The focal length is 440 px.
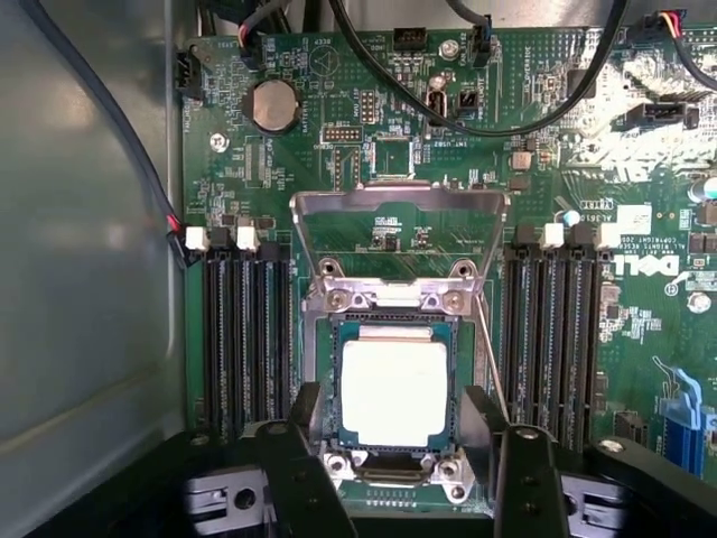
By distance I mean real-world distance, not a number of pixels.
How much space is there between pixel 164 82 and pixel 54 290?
0.329 feet

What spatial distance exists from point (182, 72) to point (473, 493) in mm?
214

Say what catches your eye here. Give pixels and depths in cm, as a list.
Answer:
- motherboard [336,99]: 18.2 cm
- cpu [394,392]: 17.9 cm

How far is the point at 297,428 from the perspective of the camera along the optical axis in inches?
4.22

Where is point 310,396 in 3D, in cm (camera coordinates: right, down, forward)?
(-1.4, 3.7, 13.4)

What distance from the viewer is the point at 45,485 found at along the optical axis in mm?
121

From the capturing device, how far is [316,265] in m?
0.186

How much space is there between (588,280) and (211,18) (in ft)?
0.645

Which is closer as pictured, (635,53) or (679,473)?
(679,473)

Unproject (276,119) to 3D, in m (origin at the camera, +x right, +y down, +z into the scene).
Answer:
(-0.033, -0.063, 0.179)

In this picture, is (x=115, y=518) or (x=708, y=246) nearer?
(x=115, y=518)

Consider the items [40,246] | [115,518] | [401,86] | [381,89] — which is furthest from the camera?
[381,89]

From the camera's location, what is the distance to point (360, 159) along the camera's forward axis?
183mm

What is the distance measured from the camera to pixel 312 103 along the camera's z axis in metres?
0.183

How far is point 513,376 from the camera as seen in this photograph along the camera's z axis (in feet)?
0.592

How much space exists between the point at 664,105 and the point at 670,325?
86 mm

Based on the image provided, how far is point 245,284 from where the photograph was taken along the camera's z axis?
18.7 centimetres

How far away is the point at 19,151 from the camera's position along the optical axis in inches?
4.31
